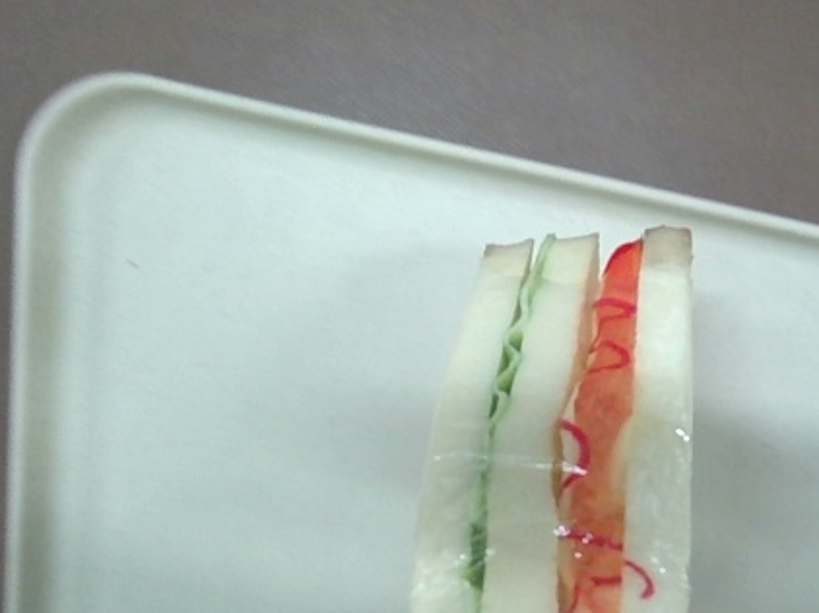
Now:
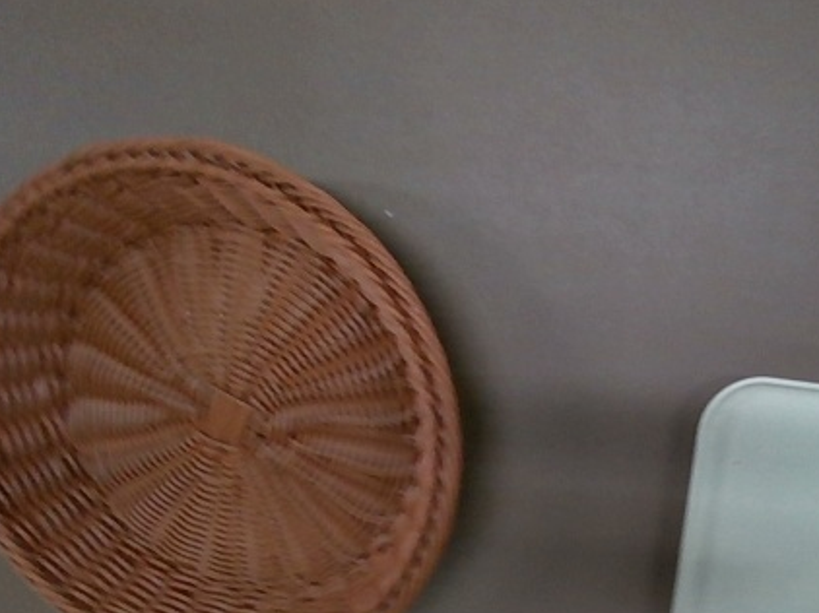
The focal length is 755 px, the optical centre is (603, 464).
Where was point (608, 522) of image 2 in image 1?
out of view
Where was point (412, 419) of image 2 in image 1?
out of view
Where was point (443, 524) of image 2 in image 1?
out of view
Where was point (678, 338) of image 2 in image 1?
out of view
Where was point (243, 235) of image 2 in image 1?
out of view
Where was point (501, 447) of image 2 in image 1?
out of view
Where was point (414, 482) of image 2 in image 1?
out of view
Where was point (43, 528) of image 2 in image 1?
out of view
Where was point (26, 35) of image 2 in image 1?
out of view
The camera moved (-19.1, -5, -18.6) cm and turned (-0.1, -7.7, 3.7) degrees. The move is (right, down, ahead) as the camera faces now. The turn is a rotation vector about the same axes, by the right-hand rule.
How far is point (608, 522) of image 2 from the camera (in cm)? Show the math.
Match in image 1: out of view, so can't triangulate
Depth by eye ≈ 44.4 cm
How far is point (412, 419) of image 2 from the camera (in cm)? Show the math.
Match in image 1: out of view, so can't triangulate
Depth by eye ≈ 42.4 cm
